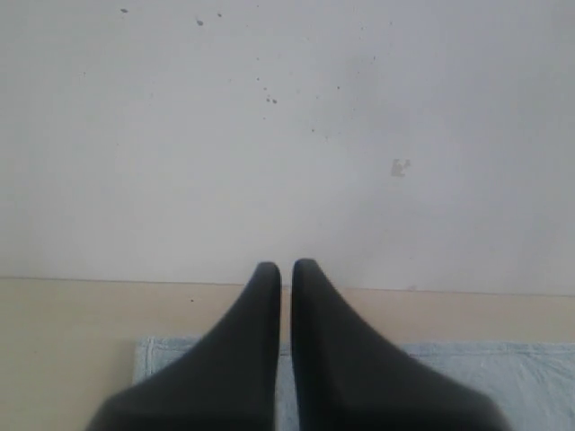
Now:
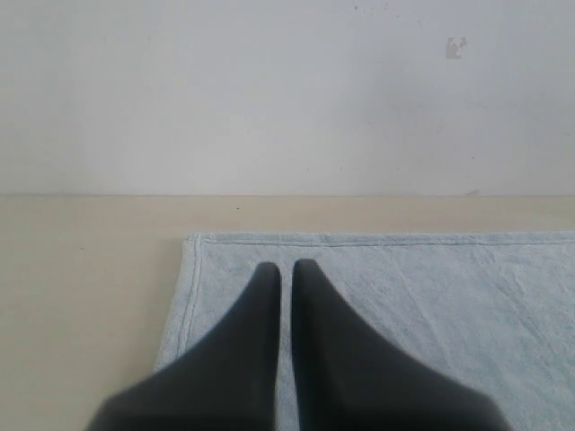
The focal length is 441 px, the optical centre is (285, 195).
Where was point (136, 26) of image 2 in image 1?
[104, 132]
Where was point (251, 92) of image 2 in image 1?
[211, 193]
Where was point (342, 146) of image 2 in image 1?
[295, 243]
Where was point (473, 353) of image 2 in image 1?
out of view
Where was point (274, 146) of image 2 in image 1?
[231, 241]
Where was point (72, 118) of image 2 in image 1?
[33, 209]
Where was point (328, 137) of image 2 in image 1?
[282, 235]
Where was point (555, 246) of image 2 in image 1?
[475, 358]
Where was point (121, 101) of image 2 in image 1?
[84, 196]
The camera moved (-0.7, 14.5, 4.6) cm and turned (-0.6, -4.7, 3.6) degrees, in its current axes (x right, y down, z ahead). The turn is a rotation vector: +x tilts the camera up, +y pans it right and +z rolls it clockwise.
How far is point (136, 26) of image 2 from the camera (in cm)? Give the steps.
Same point in image 1: (104, 132)
Lens distortion: small
Corrected for the turn = (104, 132) rotated by (0.6, 4.7, -3.6) degrees = (141, 139)
Shift in y = 139 - 26 = 113 px
Pixels from centre = 139 - 195 = -56 px
Depth = (focal length * move down - pixels from centre * move ahead) / shift = (441 * 14.5 - (-56) * 4.6) / 113 = (6394.5 - (-257.6)) / 113 = 6652.1 / 113 = 58.9 cm
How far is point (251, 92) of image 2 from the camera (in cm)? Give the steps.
Same point in image 1: (211, 193)
Lens distortion: small
Corrected for the turn = (211, 193) rotated by (0.6, 4.7, -3.6) degrees = (248, 192)
Shift in y = 192 - 92 = 100 px
Pixels from centre = 192 - 195 = -3 px
Depth = (focal length * move down - pixels from centre * move ahead) / shift = (441 * 14.5 - (-3) * 4.6) / 100 = (6394.5 - (-13.8)) / 100 = 6408.3 / 100 = 64.1 cm
